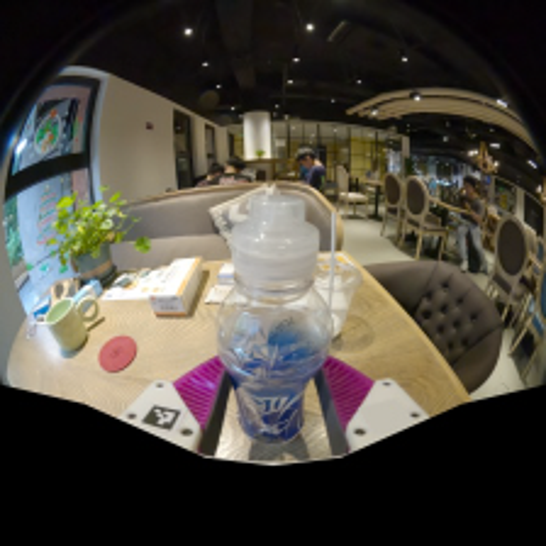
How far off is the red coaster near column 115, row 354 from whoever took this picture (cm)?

27.8 cm.

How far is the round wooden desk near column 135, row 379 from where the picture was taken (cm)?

24.4 cm.

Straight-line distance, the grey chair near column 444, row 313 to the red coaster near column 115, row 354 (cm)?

94.4 cm.

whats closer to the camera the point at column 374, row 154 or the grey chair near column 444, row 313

The grey chair near column 444, row 313.

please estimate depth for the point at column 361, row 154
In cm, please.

536.2 cm.

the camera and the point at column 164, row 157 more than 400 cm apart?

No.

